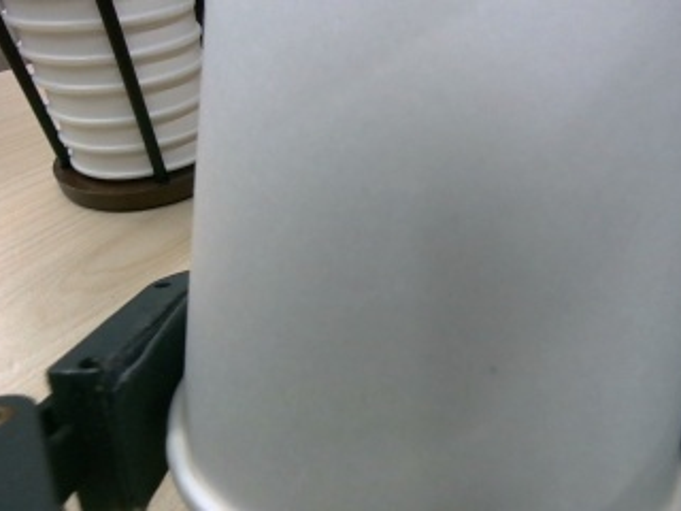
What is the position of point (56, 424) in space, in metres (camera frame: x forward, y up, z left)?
(0.068, -0.024, 0.040)

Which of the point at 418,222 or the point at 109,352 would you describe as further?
the point at 109,352

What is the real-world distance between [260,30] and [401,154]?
0.021 m

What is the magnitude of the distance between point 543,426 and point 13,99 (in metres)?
0.480

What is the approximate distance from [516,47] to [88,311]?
0.681 ft

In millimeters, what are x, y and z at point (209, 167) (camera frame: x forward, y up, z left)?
(62, 12, 17)

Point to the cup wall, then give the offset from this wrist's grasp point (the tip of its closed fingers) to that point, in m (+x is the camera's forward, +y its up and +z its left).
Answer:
(454,245), offset (-0.064, 0.009, 0.005)

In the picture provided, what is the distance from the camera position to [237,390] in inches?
2.43

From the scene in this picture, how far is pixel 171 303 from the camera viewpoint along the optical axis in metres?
0.082

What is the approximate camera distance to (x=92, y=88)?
0.227 m

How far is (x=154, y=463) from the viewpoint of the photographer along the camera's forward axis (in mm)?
74

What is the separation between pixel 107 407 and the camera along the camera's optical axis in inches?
2.57

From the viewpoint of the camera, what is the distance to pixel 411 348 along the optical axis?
52 millimetres

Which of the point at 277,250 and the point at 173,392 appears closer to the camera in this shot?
the point at 277,250

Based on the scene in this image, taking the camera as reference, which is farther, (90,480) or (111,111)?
(111,111)

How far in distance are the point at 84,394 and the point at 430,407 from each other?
1.87 inches

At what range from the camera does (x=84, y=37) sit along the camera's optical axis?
214 mm

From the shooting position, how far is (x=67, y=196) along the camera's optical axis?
10.88 inches
